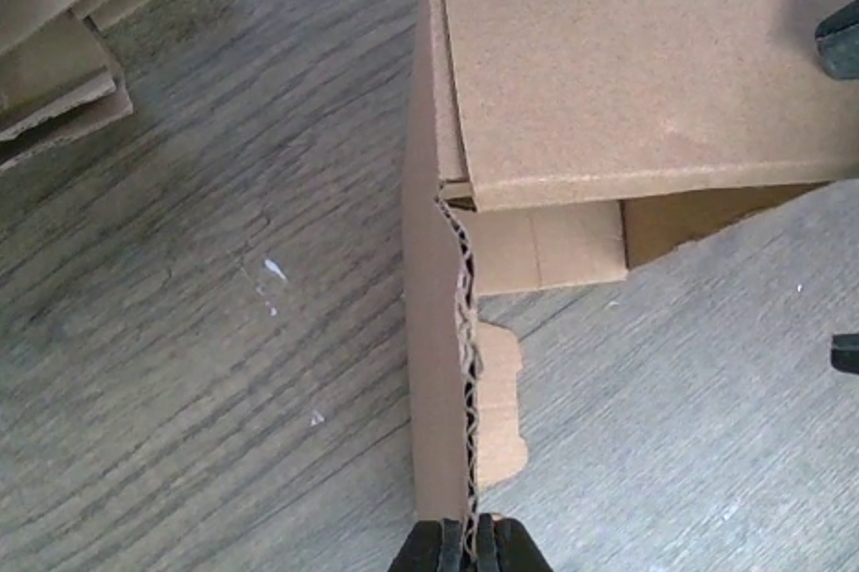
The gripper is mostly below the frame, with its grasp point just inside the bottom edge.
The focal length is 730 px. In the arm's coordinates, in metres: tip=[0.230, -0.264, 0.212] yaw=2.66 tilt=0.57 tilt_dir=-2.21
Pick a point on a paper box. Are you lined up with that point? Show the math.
Paper box: pixel (623, 93)
Where the gripper would land: (420, 450)
Error right in the image ≈ 0.030 m
Error up in the image ≈ 0.073 m
Image right, in the arm's axes = (cos(yaw), sin(yaw)) = (cos(2.66), sin(2.66)) = (-0.886, 0.463)
Image up, in the arm's axes = (-sin(yaw), cos(yaw)) = (-0.463, -0.886)
Move = error right · image right + error up · image up = 0.030 · (-0.886, 0.463) + 0.073 · (-0.463, -0.886) = (-0.060, -0.051) m
Goal = tip + move = (0.230, -0.264) + (-0.060, -0.051) = (0.170, -0.315) m
Distance to move = √((-0.060)² + (-0.051)²) = 0.079 m
Lined up (within 0.02 m)? 0.079 ≥ 0.02, so no
